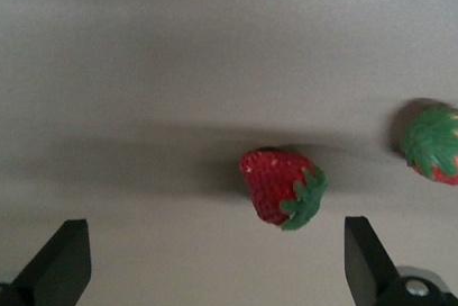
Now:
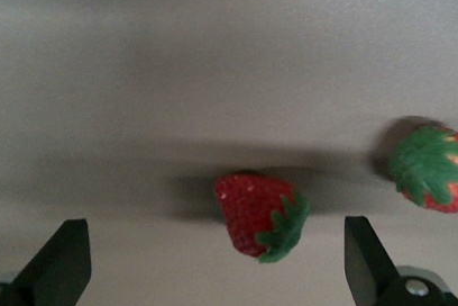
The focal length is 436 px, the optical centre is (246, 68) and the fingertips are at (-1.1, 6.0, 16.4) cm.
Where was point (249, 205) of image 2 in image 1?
[273, 177]
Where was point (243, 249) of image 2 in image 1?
[267, 217]
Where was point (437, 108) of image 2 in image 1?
[444, 91]
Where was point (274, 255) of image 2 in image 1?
[296, 223]
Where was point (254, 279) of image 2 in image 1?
[273, 247]
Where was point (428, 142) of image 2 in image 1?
[437, 120]
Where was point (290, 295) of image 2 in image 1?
[306, 262]
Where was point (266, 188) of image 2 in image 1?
[288, 162]
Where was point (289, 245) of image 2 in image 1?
[309, 214]
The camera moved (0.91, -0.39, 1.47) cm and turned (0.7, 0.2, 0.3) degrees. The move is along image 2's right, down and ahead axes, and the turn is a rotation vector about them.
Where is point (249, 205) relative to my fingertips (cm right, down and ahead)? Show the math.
Match in image 1: (273, 177)
Lens distortion: small
Without the rotation = (273, 177) rotated by (-0.7, -0.2, -0.3) degrees = (272, 183)
Parallax in x = 272 - 249 = 23 px
Pixels from centre = 272 - 246 = 26 px
Depth = (focal length * move right - pixels from centre * move ahead) / parallax = (436 * 0.91 - 26 * 1.47) / 23 = (396.76 - 38.22) / 23 = 358.54 / 23 = 15.6 cm
Right of the camera = (x - centre x) * depth / focal length = (249 - 246) * 15.6 / 436 = 0.1 cm
Down from the camera = (y - centre y) * depth / focal length = (205 - 68) * 15.6 / 436 = 4.9 cm
Offset = (right, down, depth) - fingertips = (0.1, 4.9, 15.6) - (-1.1, 6.0, 16.4) = (1.2, -1.1, -0.8) cm
Is that point where the fingertips would close? maybe
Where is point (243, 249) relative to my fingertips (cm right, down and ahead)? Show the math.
Match in image 1: (267, 217)
Lens distortion: small
Without the rotation = (267, 217) rotated by (-0.7, -0.2, -0.3) degrees = (266, 223)
Parallax in y = 223 - 249 = -26 px
Pixels from centre = 223 - 68 = 155 px
Depth = (focal length * move down - pixels from centre * move ahead) / parallax = (436 * (-0.39) - 155 * 1.47) / (-26) = (-170.04 - 227.85) / (-26) = -397.89 / (-26) = 15.3 cm
Right of the camera = (x - centre x) * depth / focal length = (243 - 246) * 15.3 / 436 = -0.1 cm
Down from the camera = (y - centre y) * depth / focal length = (249 - 68) * 15.3 / 436 = 6.4 cm
Offset = (right, down, depth) - fingertips = (-0.1, 6.4, 15.3) - (-1.1, 6.0, 16.4) = (1.0, 0.4, -1.1) cm
Is that point where the fingertips would close? yes
